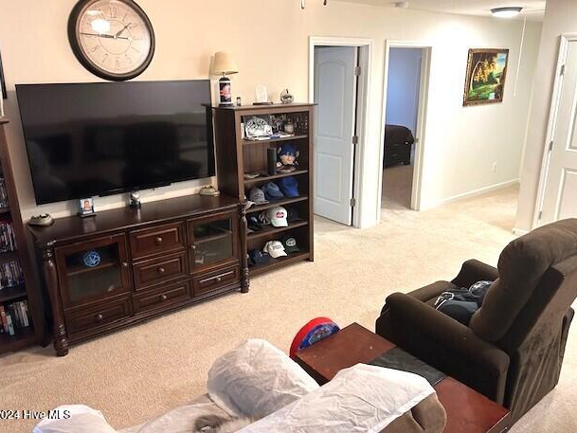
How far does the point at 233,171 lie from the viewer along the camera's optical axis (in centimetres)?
362

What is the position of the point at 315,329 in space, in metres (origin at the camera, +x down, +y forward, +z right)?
(0.55, 2.13, 0.13)

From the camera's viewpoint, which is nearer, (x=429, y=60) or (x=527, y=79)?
(x=429, y=60)

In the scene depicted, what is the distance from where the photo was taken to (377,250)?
451 centimetres

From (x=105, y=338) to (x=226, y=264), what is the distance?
3.41ft

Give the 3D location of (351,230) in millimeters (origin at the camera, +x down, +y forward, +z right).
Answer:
(165, 5105, 735)

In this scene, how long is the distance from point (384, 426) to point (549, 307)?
1.20 meters

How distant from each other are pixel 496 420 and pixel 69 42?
3217 millimetres

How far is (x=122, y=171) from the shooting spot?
3211 millimetres

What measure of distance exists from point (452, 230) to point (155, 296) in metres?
3.43

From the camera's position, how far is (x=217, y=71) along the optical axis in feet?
11.3

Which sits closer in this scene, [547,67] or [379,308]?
[379,308]

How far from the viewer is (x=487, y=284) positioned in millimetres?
2405

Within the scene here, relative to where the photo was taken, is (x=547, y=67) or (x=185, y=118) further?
(x=547, y=67)

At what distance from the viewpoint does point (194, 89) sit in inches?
135

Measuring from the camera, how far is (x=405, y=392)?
113 cm

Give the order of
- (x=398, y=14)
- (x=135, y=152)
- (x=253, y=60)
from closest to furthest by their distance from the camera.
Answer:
1. (x=135, y=152)
2. (x=253, y=60)
3. (x=398, y=14)

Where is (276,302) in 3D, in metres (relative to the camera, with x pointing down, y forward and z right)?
(0.69, 3.50, -0.10)

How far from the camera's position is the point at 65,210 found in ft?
10.3

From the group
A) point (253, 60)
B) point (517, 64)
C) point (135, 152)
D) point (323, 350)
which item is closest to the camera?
point (323, 350)

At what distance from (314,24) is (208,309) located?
2776 millimetres

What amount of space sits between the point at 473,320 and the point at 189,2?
2968 millimetres

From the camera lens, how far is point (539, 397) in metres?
2.38
